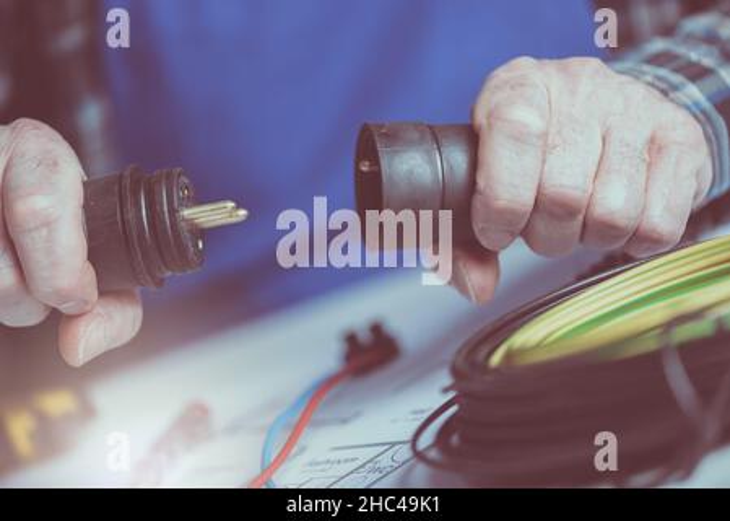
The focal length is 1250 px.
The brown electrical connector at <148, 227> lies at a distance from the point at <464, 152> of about 10.3 cm.
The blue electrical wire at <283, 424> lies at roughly 45.3 cm from the camera.
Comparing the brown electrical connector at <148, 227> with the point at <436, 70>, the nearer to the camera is the brown electrical connector at <148, 227>.
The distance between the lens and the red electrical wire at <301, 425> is 44.9 cm.
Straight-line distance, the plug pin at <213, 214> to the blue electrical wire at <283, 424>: 9.5 cm.
